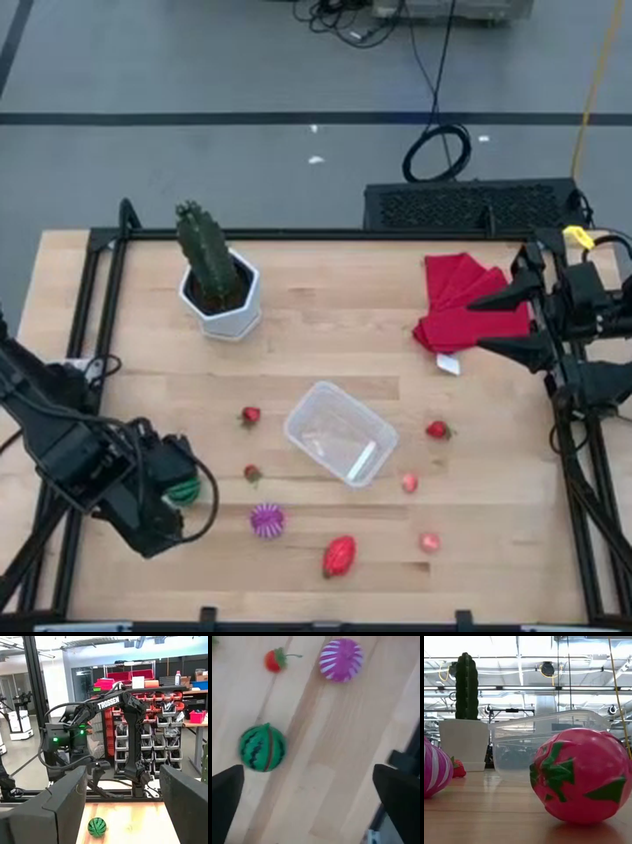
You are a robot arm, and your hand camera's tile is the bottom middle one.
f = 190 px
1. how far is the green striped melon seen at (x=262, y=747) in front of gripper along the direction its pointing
~11.0 centimeters.
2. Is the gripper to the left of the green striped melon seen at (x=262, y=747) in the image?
No.
